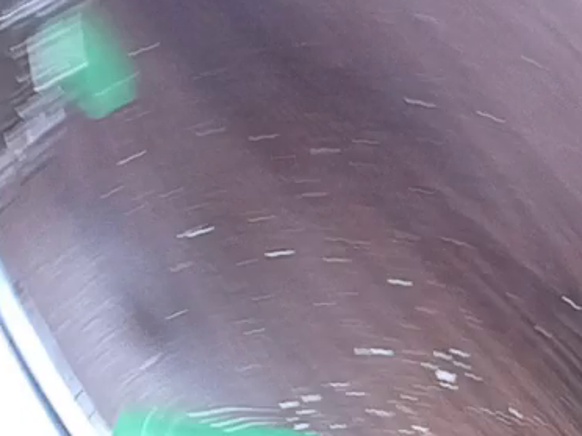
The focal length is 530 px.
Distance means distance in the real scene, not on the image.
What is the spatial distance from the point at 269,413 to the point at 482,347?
0.129m

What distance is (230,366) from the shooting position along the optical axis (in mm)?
299

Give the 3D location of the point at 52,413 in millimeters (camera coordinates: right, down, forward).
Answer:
(-153, 123, 301)

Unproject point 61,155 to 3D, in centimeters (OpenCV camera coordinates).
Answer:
(-15.9, -4.3, 34.3)

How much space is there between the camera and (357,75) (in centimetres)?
33.8

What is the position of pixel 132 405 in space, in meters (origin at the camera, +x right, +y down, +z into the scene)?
(-0.097, 0.112, 0.298)

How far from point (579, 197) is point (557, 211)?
2.0 centimetres

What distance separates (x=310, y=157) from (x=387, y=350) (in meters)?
0.126

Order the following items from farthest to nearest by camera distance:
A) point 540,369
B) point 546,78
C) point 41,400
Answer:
point 546,78
point 41,400
point 540,369

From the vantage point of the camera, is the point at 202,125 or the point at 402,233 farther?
the point at 202,125

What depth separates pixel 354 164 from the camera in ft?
1.060

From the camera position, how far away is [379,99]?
333 mm

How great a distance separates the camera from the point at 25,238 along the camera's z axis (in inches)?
13.01

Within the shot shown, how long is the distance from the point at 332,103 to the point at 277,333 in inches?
5.80

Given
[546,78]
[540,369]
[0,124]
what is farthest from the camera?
[0,124]

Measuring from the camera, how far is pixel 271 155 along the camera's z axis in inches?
12.95

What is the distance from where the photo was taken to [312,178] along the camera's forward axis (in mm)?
323

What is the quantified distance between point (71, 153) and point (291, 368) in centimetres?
20.4

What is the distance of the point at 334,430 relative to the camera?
28.5 centimetres

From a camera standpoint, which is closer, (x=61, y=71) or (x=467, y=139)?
(x=467, y=139)

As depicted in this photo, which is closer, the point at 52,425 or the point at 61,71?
the point at 52,425

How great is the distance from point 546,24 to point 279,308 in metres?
0.275

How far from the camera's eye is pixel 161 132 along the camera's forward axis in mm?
340
